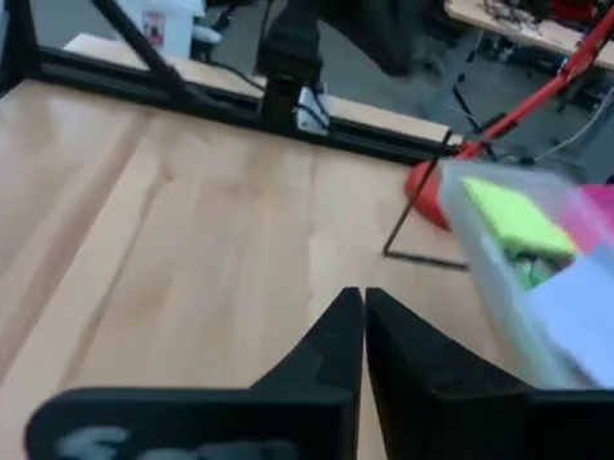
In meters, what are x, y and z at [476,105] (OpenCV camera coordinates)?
(1.295, -0.951, 3.103)

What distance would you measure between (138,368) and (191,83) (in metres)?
0.45

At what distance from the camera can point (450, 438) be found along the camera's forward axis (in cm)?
5.2

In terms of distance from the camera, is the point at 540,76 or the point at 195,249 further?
the point at 540,76

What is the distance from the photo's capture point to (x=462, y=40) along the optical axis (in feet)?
9.56

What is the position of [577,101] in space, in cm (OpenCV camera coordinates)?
(240.5, -114.1, 356.5)

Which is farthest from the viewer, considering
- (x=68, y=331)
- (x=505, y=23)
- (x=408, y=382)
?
(x=505, y=23)

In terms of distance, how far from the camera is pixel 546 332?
235mm

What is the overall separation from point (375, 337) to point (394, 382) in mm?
13

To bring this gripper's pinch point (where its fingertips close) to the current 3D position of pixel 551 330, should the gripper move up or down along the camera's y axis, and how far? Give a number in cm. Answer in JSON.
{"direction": "down", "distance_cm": 4.1}

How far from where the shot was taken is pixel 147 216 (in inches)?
18.30

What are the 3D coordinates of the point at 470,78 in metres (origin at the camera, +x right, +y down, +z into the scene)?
(1.401, -1.298, 3.486)

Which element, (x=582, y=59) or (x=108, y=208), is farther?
(x=582, y=59)

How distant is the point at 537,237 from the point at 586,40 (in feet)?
1.41

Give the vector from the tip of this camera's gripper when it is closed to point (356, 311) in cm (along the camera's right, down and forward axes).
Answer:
(-0.4, -0.2, -2.1)

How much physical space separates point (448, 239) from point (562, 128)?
328.1 cm

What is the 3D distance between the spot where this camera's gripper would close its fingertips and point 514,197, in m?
0.28

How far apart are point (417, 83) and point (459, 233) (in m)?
3.19

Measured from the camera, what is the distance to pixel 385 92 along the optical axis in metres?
2.92

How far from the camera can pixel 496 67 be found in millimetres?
3915

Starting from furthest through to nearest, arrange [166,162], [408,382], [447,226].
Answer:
1. [447,226]
2. [166,162]
3. [408,382]

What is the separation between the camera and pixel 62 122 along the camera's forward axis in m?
0.55

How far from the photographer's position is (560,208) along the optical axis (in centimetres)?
36.1

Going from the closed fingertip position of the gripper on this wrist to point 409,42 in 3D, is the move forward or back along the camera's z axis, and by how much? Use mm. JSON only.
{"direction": "forward", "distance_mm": 104}

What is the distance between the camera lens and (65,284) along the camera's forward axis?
0.38 m

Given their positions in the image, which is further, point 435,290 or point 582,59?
point 582,59

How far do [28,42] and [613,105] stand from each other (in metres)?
3.35
